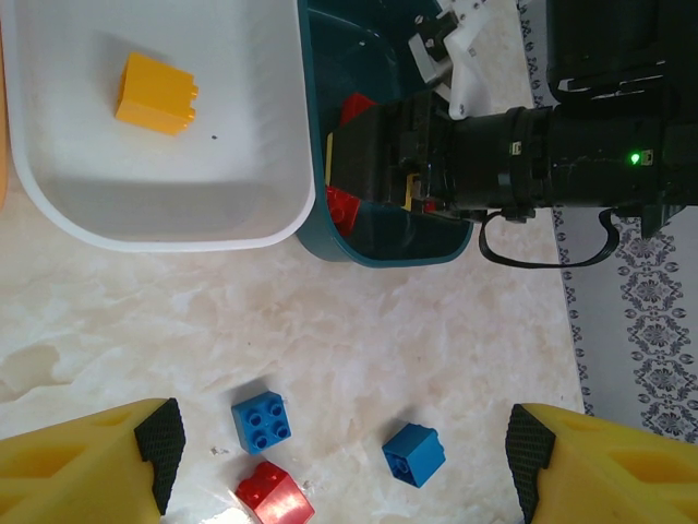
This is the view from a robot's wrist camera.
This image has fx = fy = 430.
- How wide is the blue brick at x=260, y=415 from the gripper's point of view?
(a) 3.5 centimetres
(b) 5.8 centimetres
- (a)
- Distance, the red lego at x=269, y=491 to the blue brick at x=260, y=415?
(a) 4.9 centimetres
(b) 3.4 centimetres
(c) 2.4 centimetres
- (a)
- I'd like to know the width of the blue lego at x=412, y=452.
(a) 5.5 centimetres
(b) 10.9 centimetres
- (a)
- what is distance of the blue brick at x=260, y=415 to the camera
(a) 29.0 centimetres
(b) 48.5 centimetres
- (a)
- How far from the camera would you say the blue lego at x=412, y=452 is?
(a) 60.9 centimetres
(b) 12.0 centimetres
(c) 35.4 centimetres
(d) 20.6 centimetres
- (c)
